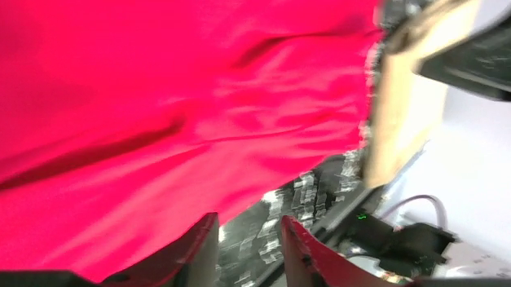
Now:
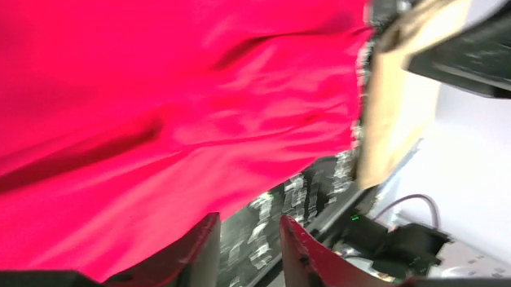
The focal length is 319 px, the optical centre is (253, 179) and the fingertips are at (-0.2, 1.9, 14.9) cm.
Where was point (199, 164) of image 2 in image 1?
[216, 158]
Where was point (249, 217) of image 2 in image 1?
[262, 212]
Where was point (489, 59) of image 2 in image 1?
[501, 64]
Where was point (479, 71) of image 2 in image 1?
[491, 76]
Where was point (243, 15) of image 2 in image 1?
[263, 16]
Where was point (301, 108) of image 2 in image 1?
[313, 107]
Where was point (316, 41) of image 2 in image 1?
[329, 42]
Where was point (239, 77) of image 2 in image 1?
[257, 76]
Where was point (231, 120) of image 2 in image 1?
[249, 117]
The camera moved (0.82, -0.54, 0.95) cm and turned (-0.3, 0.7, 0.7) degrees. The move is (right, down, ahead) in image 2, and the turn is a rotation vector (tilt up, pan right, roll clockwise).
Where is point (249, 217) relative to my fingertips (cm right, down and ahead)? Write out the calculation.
Match in image 1: (262, 212)
Lens distortion: small
With the camera's turn undone = (262, 212) rotated by (0.3, -0.7, -0.7) degrees = (258, 210)
Shift in x = 258 - 249 = 9 px, too small to triangulate
Estimated depth ~ 31.5 cm
Right of the camera = (x - centre x) * depth / focal length = (249 - 253) * 31.5 / 319 = -0.4 cm
Down from the camera = (y - centre y) * depth / focal length = (217 - 179) * 31.5 / 319 = 3.8 cm
Offset = (right, down, depth) - fingertips = (-0.4, 3.8, 31.5) - (-0.2, 1.9, 14.9) = (-0.2, 1.9, 16.6) cm
Between the fingers? no
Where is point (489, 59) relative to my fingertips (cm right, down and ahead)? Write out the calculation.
Match in image 1: (501, 64)
Lens distortion: small
With the camera's turn undone = (501, 64) rotated by (0.3, -0.7, -0.7) degrees = (494, 60)
Shift in x = 494 - 489 = 5 px, too small to triangulate
Estimated depth ~ 19.8 cm
Right of the camera ~ 14.8 cm
Down from the camera ~ -7.6 cm
Offset = (right, down, depth) - fingertips = (14.8, -7.6, 19.8) - (-0.2, 1.9, 14.9) = (15.0, -9.5, 4.9) cm
Between the fingers? no
